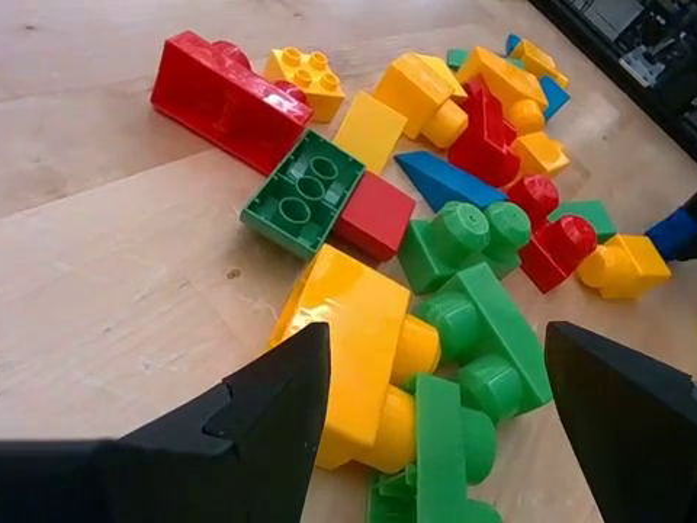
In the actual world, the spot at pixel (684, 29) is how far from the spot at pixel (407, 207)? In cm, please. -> Looks like 57.2 centimeters.
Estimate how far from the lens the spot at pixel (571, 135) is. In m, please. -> Its depth is about 0.426 meters.
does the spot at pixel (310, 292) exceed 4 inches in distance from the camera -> yes
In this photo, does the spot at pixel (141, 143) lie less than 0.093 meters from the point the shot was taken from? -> no
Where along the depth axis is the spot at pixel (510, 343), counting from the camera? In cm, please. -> 18.3 centimeters or so.
